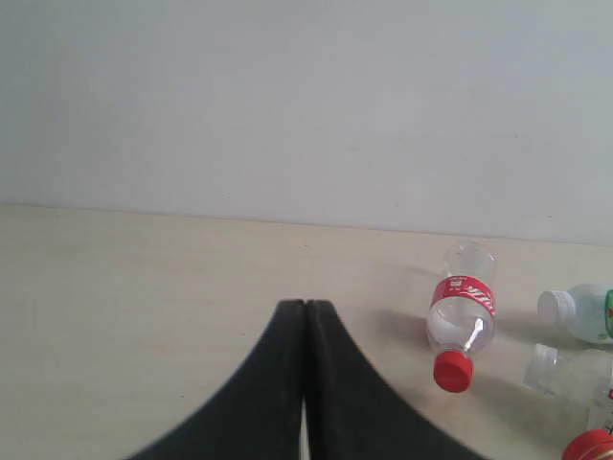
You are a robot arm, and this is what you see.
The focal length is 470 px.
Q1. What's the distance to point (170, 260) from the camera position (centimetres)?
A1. Roughly 58 cm

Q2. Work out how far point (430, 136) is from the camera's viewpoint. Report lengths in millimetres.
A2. Roughly 672 mm

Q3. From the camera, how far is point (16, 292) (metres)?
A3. Roughly 0.49 m

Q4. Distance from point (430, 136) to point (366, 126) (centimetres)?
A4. Roughly 9 cm

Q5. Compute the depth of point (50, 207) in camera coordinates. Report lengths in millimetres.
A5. Roughly 680 mm

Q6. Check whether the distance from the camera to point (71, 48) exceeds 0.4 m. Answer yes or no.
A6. Yes

